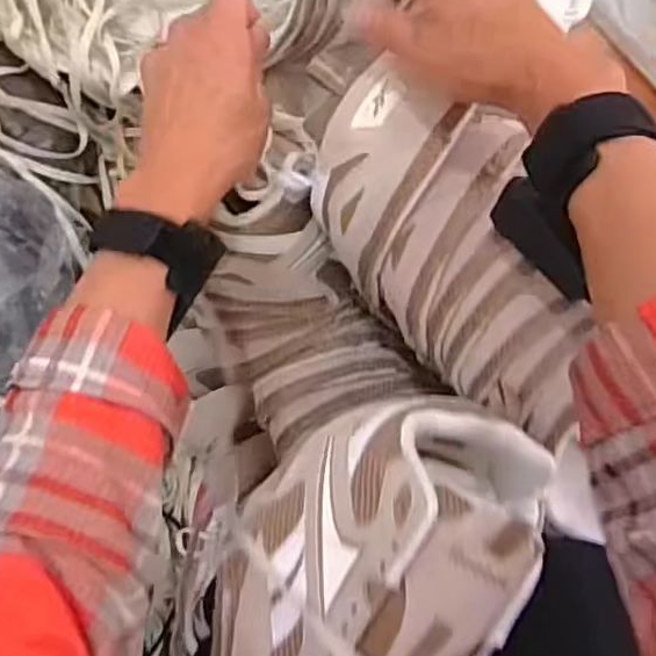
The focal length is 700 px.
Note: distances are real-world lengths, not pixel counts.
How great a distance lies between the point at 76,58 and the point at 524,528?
53.4 centimetres

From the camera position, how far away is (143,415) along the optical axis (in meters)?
0.312

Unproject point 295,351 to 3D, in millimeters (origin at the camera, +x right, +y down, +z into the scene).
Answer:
(-23, 18, 502)

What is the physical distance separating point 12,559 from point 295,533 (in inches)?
5.03

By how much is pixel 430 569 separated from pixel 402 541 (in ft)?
0.064

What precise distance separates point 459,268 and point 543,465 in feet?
0.398

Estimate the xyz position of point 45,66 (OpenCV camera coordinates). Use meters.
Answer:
(-0.240, -0.220, 0.621)

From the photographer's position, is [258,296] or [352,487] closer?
[352,487]

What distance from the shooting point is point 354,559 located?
11.97 inches

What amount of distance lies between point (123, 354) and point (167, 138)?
11.8 centimetres

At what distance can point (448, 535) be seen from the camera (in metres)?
0.298

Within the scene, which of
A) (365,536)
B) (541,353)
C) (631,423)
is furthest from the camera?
(541,353)

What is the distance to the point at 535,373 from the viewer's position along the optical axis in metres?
0.378

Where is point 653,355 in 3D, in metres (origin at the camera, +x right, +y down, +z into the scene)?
(0.122, 0.011, 0.264)

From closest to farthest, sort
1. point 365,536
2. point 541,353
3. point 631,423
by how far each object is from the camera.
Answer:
point 631,423 → point 365,536 → point 541,353

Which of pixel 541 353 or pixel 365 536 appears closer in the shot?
pixel 365 536

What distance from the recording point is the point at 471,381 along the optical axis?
1.351ft

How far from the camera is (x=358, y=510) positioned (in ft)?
1.024

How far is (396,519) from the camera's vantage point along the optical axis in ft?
0.974

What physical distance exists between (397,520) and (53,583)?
144mm

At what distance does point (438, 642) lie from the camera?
30.1cm

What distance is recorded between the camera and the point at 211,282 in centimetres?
46.5

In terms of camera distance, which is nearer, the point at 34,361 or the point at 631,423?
the point at 631,423
